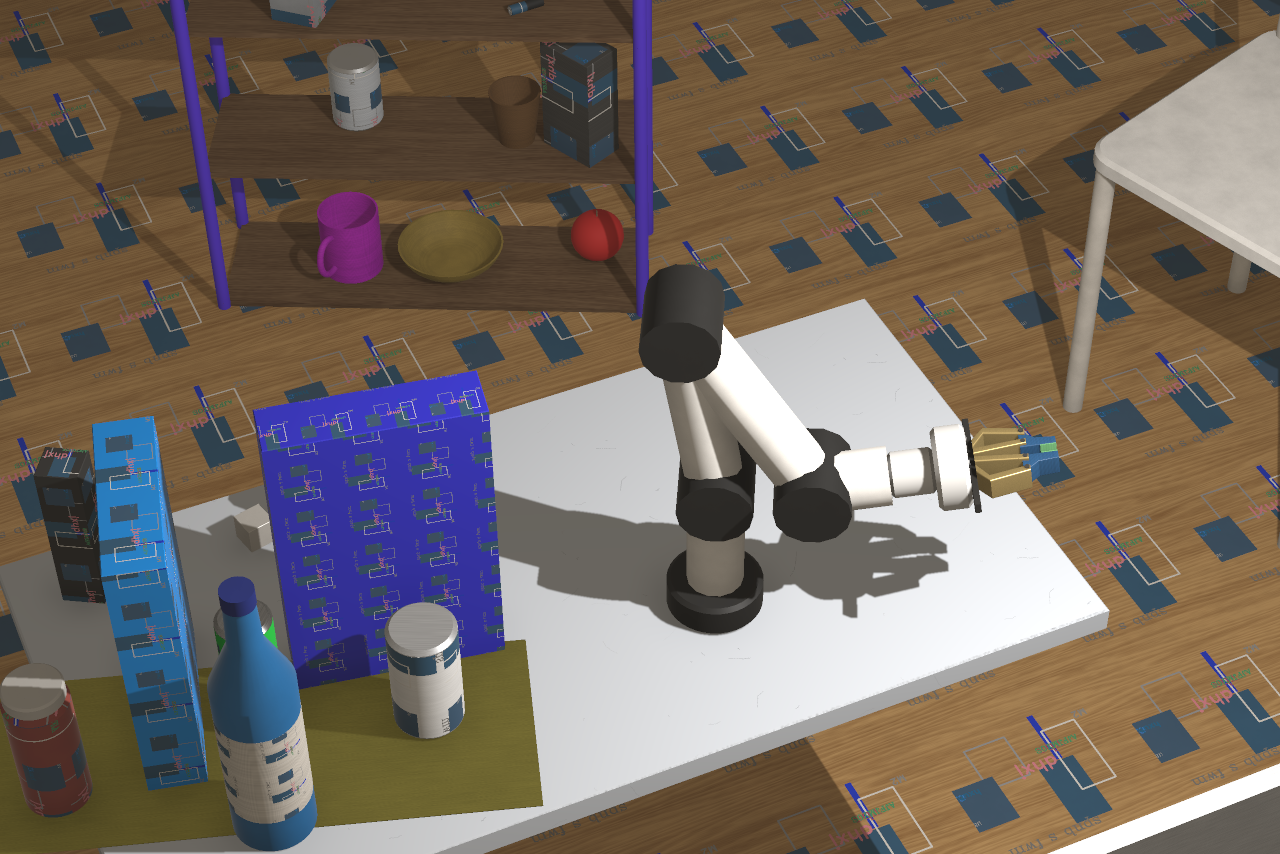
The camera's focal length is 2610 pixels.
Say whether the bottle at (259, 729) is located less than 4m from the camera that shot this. Yes.
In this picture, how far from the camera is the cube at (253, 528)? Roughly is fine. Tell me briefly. Its depth is about 2.6m.
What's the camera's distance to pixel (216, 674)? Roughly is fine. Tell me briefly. 2.2m, roughly.
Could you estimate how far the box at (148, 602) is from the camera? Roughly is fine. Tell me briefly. That's 2.2m.
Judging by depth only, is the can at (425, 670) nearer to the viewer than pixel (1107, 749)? Yes.
